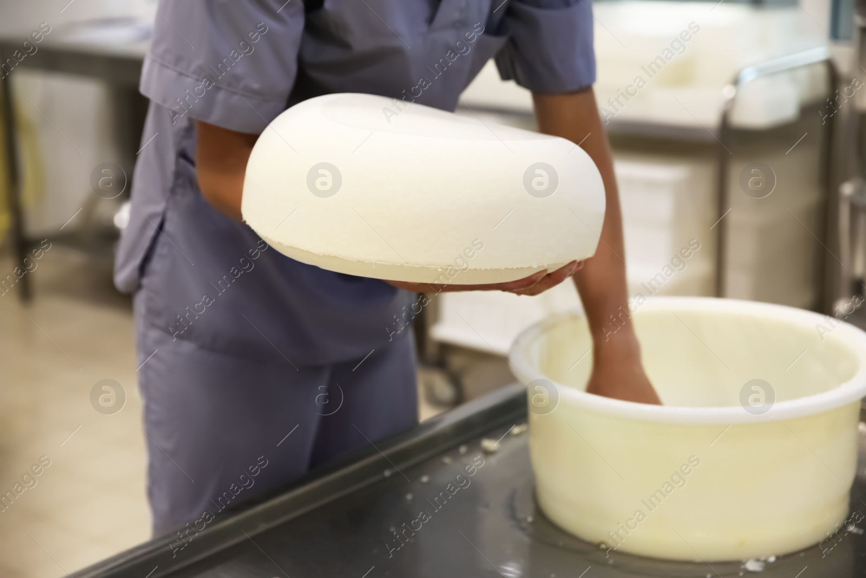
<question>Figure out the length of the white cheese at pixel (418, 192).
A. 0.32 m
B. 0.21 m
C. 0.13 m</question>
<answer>A.</answer>
